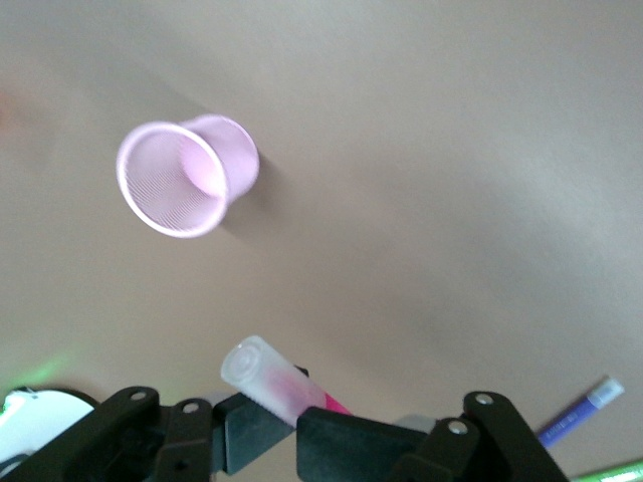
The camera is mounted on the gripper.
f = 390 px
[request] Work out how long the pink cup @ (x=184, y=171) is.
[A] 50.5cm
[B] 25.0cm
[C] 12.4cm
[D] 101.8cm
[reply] [C] 12.4cm
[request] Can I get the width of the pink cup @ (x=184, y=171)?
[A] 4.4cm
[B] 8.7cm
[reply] [B] 8.7cm
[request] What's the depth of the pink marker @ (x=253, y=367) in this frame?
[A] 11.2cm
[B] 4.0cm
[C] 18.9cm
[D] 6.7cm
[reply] [A] 11.2cm
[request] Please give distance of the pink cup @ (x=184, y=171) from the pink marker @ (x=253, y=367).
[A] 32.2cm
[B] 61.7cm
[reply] [A] 32.2cm
